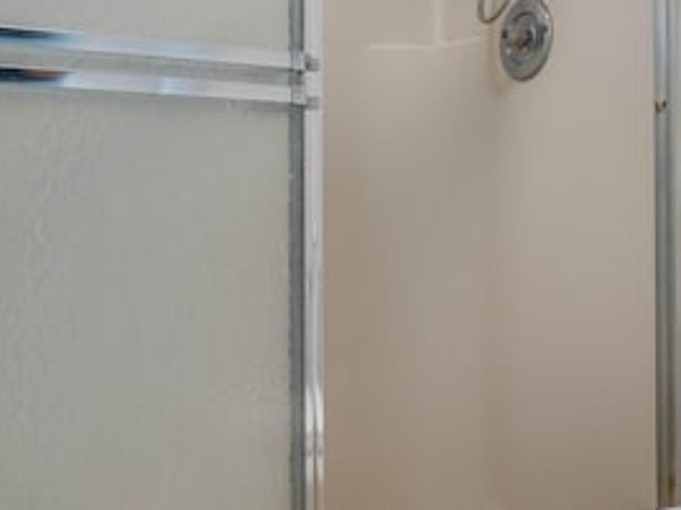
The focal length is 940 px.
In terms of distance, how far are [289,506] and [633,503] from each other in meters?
0.72

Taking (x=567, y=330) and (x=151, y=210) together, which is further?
(x=567, y=330)

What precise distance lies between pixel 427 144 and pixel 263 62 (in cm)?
90

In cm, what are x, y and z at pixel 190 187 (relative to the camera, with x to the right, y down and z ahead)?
(-18, -8, 112)

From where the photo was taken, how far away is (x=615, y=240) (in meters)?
1.65

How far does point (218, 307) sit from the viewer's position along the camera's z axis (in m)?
1.15

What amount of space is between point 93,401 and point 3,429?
0.32 ft

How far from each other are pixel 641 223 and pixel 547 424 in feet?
1.53

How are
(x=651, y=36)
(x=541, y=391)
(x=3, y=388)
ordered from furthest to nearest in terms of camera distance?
(x=541, y=391)
(x=651, y=36)
(x=3, y=388)

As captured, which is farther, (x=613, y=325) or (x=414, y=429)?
(x=414, y=429)

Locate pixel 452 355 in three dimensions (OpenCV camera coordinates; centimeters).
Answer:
(24, 21, 203)

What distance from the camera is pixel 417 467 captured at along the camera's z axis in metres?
2.04

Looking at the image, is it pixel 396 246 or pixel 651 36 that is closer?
pixel 651 36

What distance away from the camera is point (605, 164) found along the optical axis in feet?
5.48

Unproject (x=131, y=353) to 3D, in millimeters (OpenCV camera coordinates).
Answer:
(-241, 111, 1103)

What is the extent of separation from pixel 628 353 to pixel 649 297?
112 millimetres

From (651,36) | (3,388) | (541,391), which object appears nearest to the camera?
(3,388)

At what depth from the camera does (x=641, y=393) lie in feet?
5.32

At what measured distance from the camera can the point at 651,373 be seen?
1.60 meters

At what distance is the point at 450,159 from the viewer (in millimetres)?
1999

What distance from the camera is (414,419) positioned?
204 centimetres

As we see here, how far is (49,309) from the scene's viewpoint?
41.3 inches

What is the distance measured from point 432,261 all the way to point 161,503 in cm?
101
